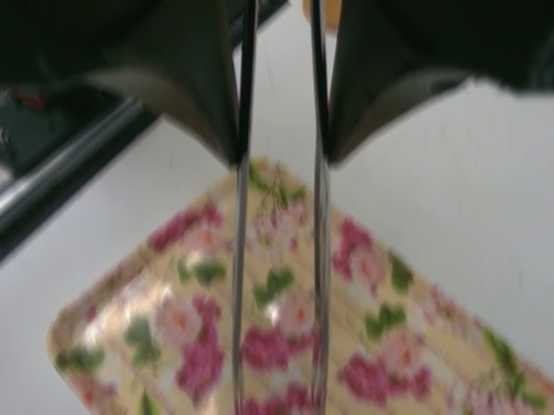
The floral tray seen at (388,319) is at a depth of 27.8 cm.
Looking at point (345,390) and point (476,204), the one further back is point (476,204).
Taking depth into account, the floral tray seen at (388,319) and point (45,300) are 24.5 cm apart.
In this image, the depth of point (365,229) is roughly 31.8 cm.
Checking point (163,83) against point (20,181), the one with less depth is point (163,83).
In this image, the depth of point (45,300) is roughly 25.9 cm.
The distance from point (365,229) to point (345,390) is 12.7 cm.
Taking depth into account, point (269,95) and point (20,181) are 23.6 cm apart.
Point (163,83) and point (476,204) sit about 34.5 cm from each other.
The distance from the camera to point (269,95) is 38.0 cm.
